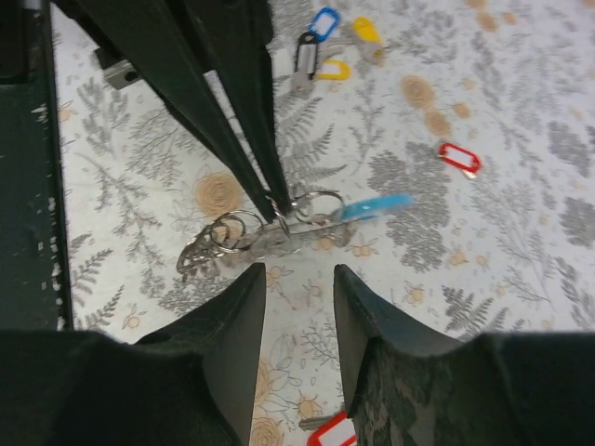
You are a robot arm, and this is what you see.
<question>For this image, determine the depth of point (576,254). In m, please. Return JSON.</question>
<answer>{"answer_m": 0.38}</answer>
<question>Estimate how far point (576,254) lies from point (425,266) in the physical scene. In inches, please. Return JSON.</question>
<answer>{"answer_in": 7}</answer>
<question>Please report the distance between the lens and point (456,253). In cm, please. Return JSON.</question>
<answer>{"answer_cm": 34}</answer>
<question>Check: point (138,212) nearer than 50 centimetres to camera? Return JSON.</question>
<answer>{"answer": true}</answer>
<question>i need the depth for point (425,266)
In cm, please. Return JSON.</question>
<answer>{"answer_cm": 33}</answer>
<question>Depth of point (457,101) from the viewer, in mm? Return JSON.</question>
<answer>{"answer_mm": 393}</answer>
